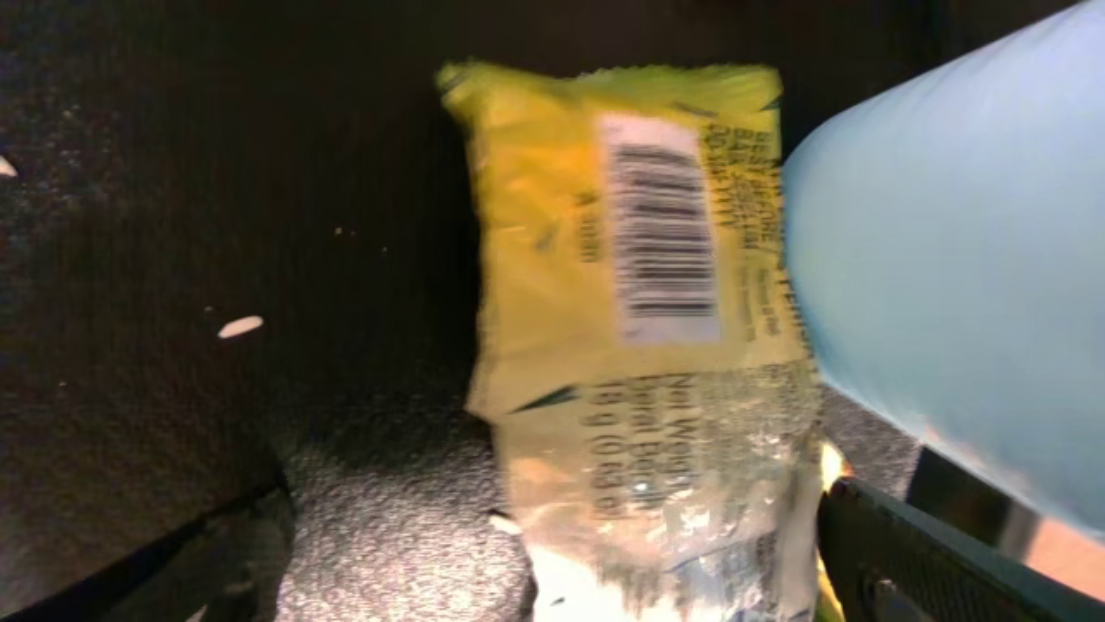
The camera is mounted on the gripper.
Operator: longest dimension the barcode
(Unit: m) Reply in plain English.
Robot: Roughly 0.032m.
